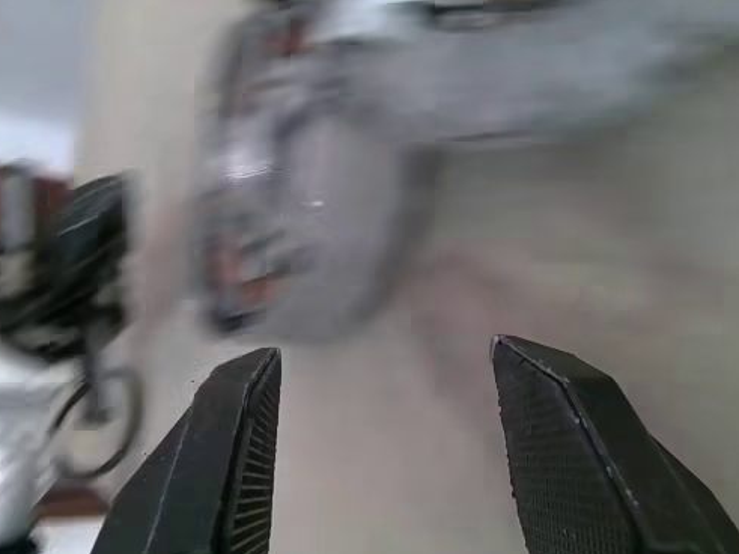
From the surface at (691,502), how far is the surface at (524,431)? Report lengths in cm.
That's roughly 2.4cm.
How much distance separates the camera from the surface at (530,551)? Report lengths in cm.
That's 8.3cm.
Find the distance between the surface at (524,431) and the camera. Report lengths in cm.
Looks like 8.4cm.
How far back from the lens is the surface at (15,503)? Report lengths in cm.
I'd estimate 30.8cm.
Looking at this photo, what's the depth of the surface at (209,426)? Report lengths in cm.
Close to 7.0cm.
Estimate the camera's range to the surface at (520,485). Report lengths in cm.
The surface at (520,485) sits about 8.8cm away.
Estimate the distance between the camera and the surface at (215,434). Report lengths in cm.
Approximately 6.8cm.
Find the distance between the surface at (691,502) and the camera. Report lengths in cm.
About 6.3cm from the camera.
